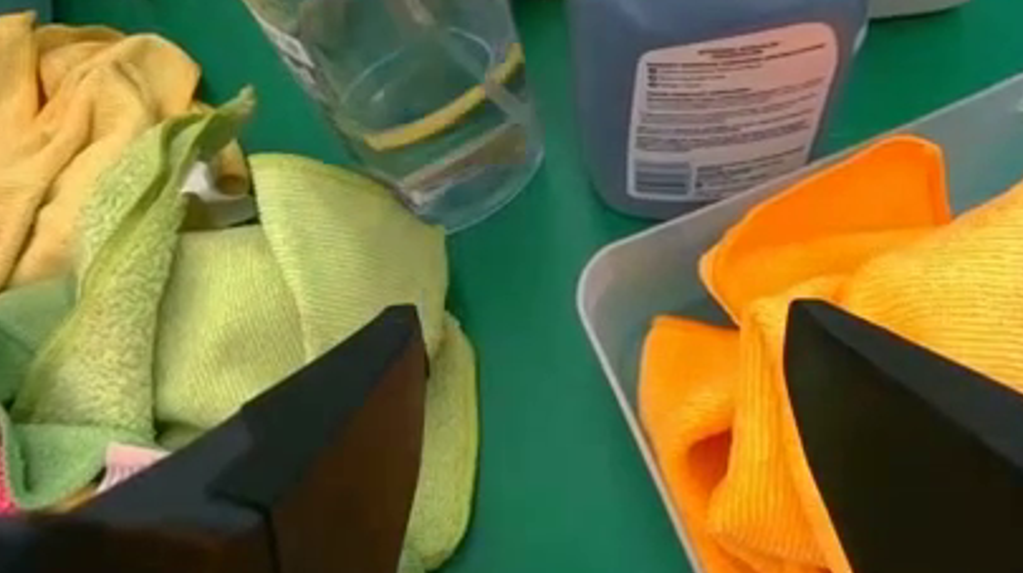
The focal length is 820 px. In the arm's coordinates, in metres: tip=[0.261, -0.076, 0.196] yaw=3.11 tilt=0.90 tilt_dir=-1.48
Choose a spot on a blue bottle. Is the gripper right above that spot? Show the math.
Blue bottle: at (713, 13)
Where the gripper would land: (634, 556)
Error right in the image ≈ 0.033 m
Error up in the image ≈ 0.126 m
Image right, in the arm's axes = (cos(yaw), sin(yaw)) = (cos(3.11), sin(3.11)) = (-1.000, 0.032)
Image up, in the arm's axes = (-sin(yaw), cos(yaw)) = (-0.032, -1.000)
Move = error right × image right + error up × image up = 0.033 × (-1.000, 0.032) + 0.126 × (-0.032, -1.000) = (-0.037, -0.125) m
Target = tip + move = (0.261, -0.076) + (-0.037, -0.125) = (0.224, -0.201) m
Length of the move = √((-0.037)² + (-0.125)²) = 0.130 m
Lined up (within 0.02 m)? 0.130 ≥ 0.02, so no
